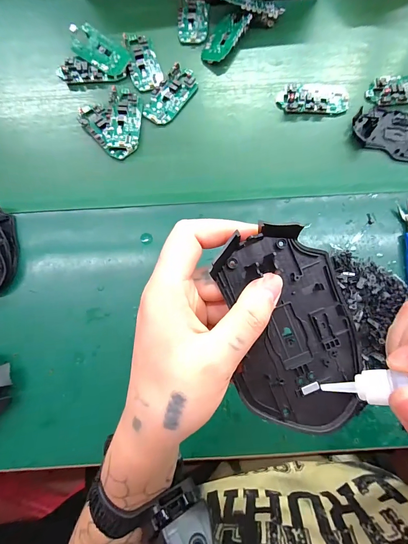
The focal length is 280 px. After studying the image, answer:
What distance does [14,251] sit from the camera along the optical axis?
0.345m

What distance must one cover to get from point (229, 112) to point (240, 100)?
2.4 cm

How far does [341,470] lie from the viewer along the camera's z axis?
0.897 ft

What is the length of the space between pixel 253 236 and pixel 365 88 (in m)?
0.400

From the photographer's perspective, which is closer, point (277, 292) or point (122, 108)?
point (277, 292)

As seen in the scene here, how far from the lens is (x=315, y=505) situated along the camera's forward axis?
23.2 cm

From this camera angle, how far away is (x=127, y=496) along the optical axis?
0.579ft

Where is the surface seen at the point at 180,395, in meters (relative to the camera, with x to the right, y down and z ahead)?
(-0.012, 0.061, 0.139)

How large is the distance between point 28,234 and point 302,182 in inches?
14.40

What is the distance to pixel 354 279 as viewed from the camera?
330 millimetres

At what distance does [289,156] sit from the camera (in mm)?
391

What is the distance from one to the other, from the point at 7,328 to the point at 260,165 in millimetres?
388

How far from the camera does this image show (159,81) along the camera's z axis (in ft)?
1.329

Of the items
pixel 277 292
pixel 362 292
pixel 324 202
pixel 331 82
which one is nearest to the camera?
pixel 277 292

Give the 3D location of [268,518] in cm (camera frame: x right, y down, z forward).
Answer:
(5.1, 19.4, 22.1)

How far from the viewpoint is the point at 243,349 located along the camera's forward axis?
14.1 cm

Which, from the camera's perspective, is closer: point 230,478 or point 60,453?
point 230,478

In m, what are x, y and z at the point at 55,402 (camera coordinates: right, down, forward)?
(-0.172, 0.151, 0.323)

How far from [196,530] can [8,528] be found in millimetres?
614

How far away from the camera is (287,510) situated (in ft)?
0.750

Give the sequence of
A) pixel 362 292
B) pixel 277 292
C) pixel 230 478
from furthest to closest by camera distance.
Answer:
pixel 362 292
pixel 230 478
pixel 277 292

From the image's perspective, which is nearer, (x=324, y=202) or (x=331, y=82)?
(x=324, y=202)

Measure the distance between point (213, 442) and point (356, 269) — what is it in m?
0.261
